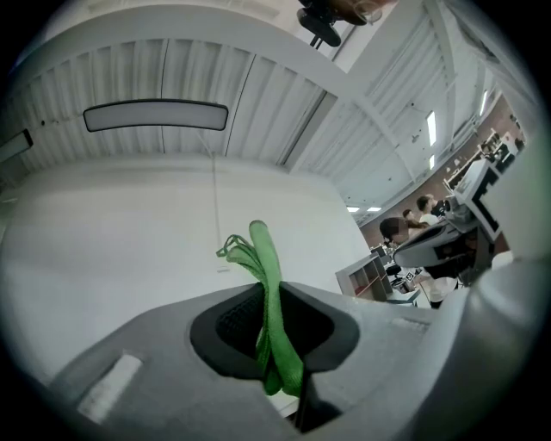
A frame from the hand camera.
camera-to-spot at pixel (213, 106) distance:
27.1 inches
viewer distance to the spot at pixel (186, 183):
40.7 inches
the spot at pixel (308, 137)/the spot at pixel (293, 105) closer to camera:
the spot at pixel (293, 105)
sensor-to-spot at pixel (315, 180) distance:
81.4 inches
